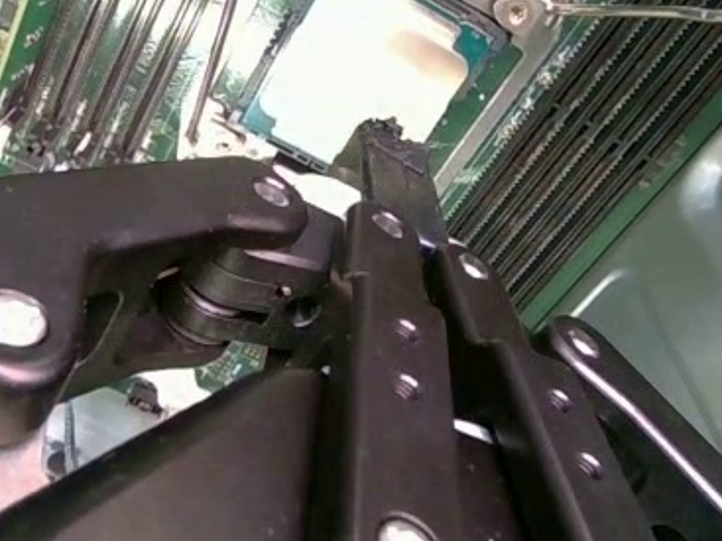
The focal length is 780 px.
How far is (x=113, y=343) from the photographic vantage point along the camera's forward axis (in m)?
0.10

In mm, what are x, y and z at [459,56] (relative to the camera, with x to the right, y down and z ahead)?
(24, -54, 193)

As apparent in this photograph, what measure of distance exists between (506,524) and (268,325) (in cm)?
4.6

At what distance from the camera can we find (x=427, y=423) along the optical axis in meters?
0.08

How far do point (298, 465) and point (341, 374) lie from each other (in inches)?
0.48

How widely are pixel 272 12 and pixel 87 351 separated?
0.12m

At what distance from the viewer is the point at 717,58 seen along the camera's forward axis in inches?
7.83

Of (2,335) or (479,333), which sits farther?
(479,333)

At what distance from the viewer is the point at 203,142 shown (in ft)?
0.68

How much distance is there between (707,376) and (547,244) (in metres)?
0.06

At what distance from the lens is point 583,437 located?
0.10 m

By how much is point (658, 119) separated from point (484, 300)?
0.11m

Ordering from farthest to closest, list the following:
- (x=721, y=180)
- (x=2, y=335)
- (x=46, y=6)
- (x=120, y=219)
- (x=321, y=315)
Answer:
(x=721, y=180) > (x=46, y=6) > (x=321, y=315) > (x=120, y=219) > (x=2, y=335)

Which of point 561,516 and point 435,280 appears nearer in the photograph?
point 561,516

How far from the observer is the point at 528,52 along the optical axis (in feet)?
0.65

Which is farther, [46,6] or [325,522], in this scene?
[46,6]

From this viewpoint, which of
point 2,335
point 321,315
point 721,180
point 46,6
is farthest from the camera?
point 721,180

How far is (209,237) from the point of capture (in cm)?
10.0

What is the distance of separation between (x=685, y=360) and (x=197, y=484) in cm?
15.5

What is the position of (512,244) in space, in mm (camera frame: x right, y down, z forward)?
(44, -8, 230)

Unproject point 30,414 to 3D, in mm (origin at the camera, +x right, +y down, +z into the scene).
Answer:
(-30, 13, 69)

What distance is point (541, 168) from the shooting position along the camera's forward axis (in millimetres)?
215

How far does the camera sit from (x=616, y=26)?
194 millimetres
